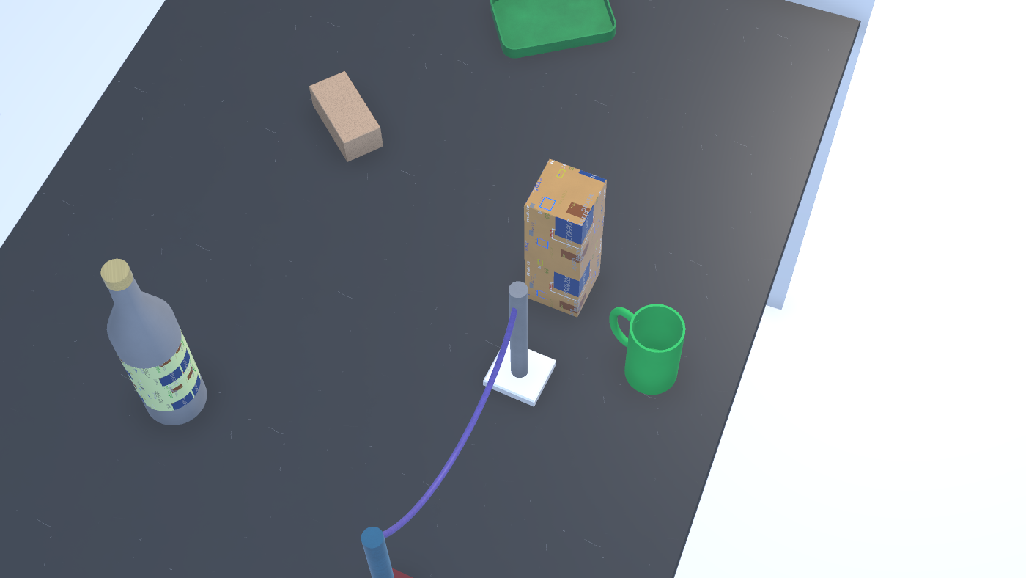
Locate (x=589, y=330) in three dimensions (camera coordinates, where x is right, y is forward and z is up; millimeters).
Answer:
(97, 1806, -53)

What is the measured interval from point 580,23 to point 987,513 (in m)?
1.20

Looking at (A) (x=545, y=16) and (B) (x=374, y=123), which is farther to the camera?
(A) (x=545, y=16)

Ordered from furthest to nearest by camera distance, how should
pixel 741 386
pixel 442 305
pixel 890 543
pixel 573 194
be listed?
pixel 741 386
pixel 890 543
pixel 442 305
pixel 573 194

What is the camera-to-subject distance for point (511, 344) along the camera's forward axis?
66.66 inches

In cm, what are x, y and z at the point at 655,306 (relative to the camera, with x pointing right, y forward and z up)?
(17.0, 169.5, -2.1)

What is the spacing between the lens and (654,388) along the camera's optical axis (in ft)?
5.72

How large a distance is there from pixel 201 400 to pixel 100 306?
20.8 centimetres

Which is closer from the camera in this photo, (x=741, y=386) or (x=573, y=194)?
(x=573, y=194)

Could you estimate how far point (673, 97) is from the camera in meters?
2.00

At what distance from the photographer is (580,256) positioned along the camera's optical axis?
1.69 metres

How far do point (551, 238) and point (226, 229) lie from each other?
473 millimetres

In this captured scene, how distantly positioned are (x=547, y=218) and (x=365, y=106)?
408 millimetres

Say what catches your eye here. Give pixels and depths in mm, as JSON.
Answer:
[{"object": "mug", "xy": [654, 335], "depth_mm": 1757}]

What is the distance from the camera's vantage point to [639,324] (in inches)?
67.76

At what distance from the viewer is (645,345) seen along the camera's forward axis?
1.78 meters

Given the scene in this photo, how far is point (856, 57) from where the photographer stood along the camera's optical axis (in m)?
2.13

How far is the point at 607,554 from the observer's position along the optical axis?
1654 millimetres
